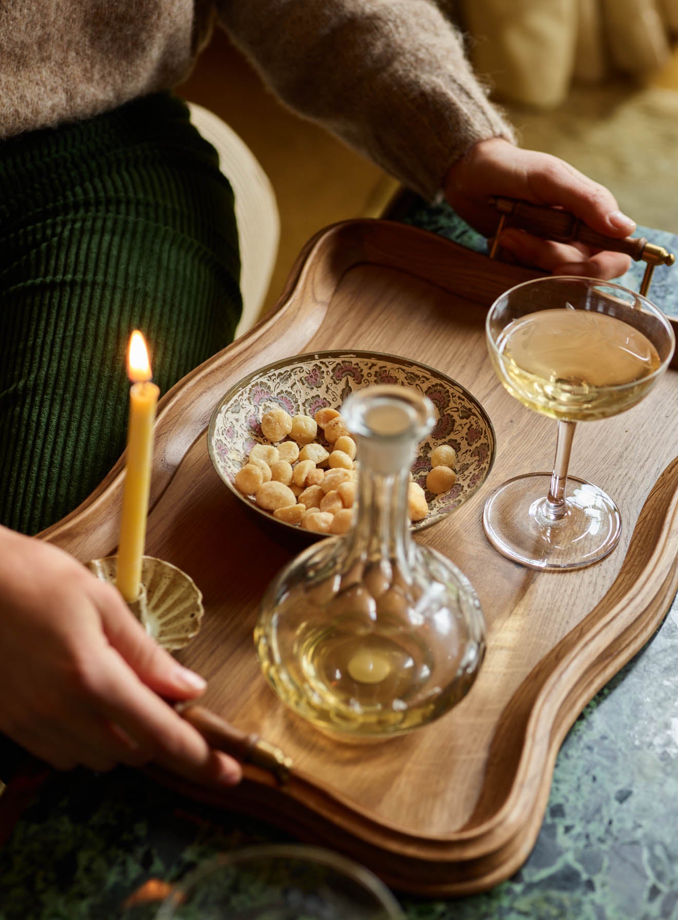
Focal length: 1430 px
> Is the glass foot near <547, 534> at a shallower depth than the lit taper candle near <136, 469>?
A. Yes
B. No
B
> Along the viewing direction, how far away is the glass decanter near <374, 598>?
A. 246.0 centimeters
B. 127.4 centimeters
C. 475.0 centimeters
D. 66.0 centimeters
D
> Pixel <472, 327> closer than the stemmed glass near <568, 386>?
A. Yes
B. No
B
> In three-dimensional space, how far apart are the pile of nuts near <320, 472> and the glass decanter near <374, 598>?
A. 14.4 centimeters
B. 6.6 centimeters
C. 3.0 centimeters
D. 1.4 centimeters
A
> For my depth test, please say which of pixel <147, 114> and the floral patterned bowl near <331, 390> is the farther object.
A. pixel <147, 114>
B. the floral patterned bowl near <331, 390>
A
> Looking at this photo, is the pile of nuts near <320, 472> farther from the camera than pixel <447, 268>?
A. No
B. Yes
A
